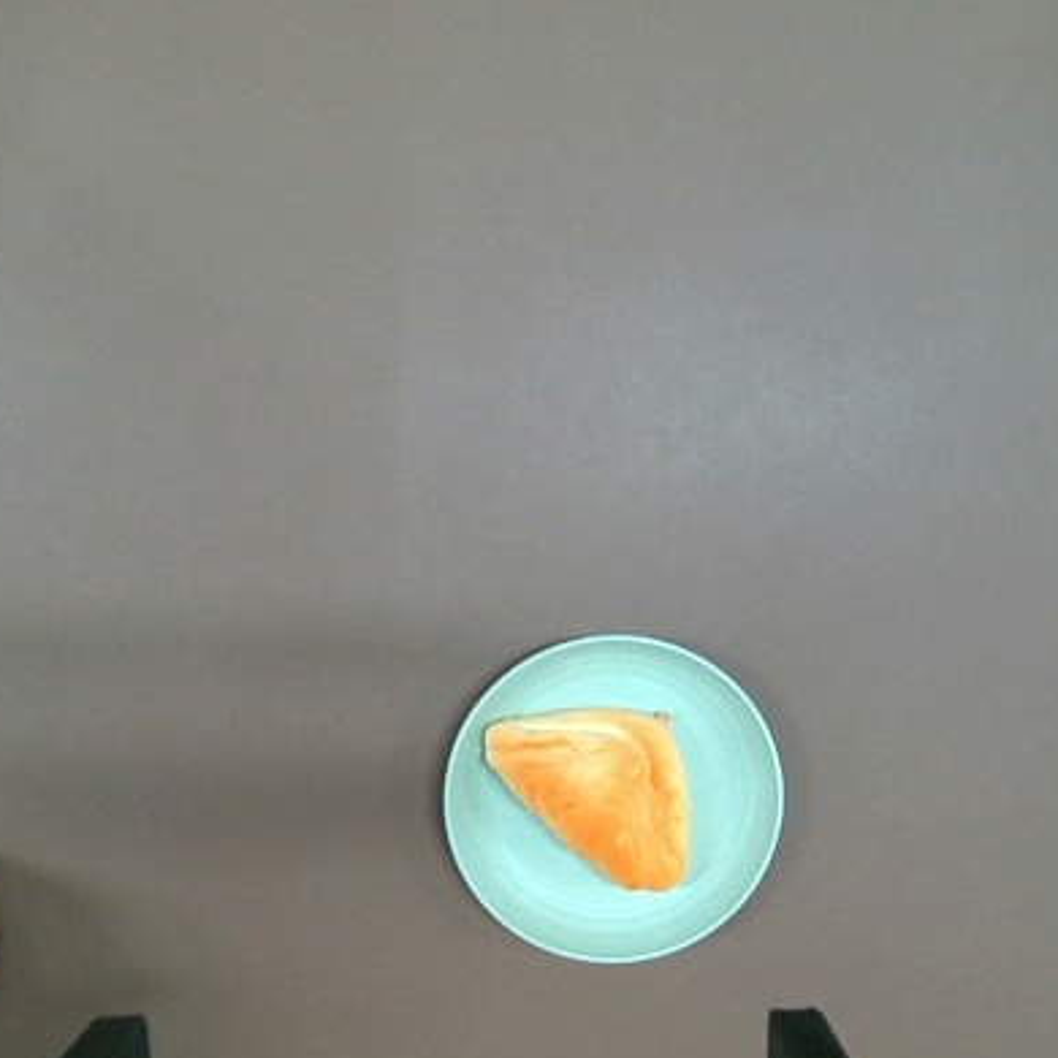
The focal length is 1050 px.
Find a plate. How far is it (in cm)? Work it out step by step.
Position in the image: (533, 885)
Opposite edges: (496, 916), (732, 680)
Apparent size = √((732 - 496)² + (916 - 680)²) = 334 px
Real size ≈ 19.9 cm
Distance from the camera = focal length · real size / apparent size = 1050 · 19.9 / 334 = 62.6 cm
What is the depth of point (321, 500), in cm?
61.1
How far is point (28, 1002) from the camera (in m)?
0.651
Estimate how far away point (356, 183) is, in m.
0.587
